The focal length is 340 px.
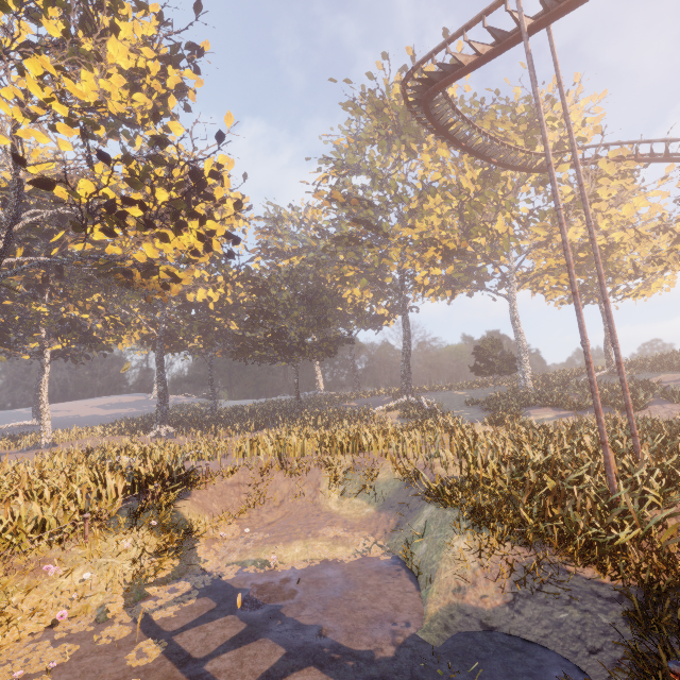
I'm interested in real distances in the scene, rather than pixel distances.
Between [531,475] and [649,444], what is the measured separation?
6028mm

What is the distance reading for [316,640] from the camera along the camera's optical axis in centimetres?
638

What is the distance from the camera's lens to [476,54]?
49.6 ft

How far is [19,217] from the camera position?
63.2 ft

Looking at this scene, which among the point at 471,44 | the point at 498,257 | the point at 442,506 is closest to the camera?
the point at 442,506

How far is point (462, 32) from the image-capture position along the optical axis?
1329cm

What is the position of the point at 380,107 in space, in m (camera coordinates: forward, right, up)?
(37.75, 4.54, 25.78)

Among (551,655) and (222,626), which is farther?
(222,626)

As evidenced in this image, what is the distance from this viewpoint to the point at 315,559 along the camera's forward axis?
965 cm

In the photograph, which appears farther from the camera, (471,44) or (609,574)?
(471,44)

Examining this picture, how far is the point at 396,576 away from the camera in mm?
8484

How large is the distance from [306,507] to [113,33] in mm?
26690

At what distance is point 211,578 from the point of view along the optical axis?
898cm

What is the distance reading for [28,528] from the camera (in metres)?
9.60

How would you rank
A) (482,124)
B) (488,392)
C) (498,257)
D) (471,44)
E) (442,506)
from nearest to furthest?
(442,506)
(471,44)
(482,124)
(488,392)
(498,257)

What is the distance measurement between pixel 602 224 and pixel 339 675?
39.4 metres

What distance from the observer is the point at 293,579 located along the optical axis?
340 inches

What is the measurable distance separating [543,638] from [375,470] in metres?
7.97

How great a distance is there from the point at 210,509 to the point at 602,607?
11.2 m

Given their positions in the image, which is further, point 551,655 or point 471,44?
point 471,44

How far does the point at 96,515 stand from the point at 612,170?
3882cm

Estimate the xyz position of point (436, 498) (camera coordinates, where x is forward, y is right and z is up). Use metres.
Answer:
(10.49, 2.97, -4.90)

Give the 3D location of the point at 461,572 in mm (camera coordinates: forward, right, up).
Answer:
(7465, 2671, -5097)
